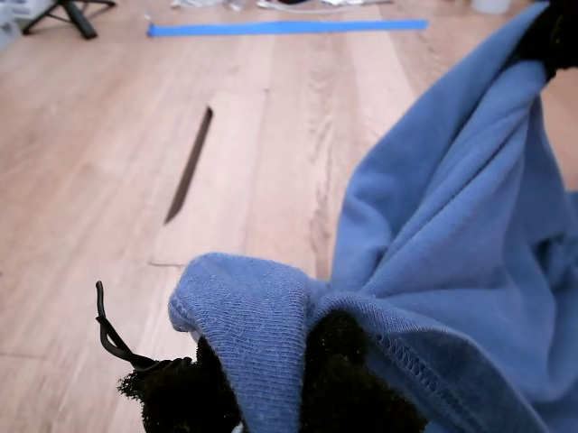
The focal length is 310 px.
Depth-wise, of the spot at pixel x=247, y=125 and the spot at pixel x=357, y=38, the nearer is the spot at pixel x=247, y=125.
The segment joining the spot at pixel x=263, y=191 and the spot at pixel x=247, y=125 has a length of 11.7 centimetres.
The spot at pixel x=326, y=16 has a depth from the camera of 59.5 centimetres.
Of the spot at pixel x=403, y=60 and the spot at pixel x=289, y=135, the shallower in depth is the spot at pixel x=289, y=135.
